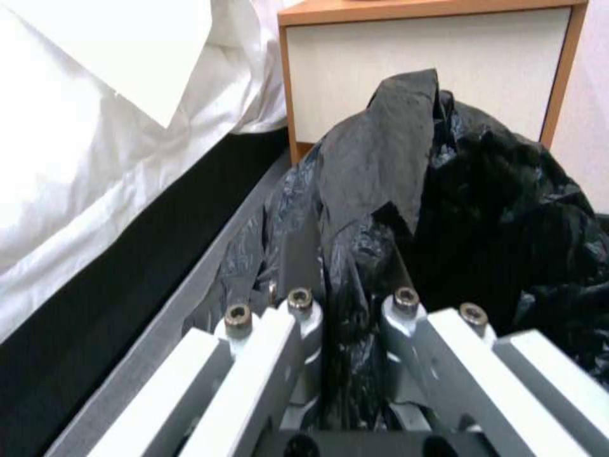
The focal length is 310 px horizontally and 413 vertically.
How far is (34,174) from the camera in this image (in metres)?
0.23

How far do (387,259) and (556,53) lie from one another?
1.298 ft

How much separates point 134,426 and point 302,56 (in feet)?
1.55

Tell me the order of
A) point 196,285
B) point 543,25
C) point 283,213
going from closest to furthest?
point 283,213 → point 543,25 → point 196,285

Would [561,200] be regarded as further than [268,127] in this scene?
No

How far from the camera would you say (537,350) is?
2.96 inches

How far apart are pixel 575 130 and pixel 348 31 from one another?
563mm

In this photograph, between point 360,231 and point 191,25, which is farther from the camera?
point 191,25

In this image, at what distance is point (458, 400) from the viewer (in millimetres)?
73

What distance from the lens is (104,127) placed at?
283 millimetres

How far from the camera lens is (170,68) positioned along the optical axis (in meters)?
0.27

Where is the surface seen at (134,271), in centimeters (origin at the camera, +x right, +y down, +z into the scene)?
(-21.4, 4.1, 38.9)

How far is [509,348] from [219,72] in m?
0.38

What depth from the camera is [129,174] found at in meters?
0.32

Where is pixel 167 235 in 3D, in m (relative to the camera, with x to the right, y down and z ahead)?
(-0.190, 0.008, 0.428)

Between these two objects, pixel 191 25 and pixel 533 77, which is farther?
pixel 533 77

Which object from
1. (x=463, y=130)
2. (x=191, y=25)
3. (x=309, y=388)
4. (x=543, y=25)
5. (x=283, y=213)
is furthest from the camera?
(x=543, y=25)

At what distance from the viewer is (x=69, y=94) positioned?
250 millimetres

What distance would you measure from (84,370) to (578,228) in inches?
17.77

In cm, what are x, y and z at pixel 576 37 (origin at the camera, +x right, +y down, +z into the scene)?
(30.6, -16.1, 34.5)

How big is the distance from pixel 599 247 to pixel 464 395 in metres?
0.16

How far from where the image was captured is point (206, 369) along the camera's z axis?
0.08 meters

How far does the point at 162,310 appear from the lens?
0.44 m
